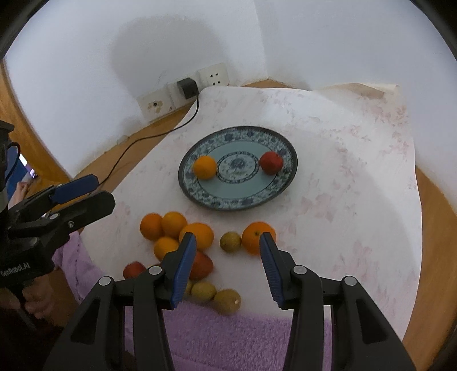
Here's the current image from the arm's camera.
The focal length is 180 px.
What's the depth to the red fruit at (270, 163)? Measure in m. 0.223
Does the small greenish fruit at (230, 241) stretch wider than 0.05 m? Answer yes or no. no
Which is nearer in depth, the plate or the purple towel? purple towel
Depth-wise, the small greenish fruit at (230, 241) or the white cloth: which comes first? small greenish fruit
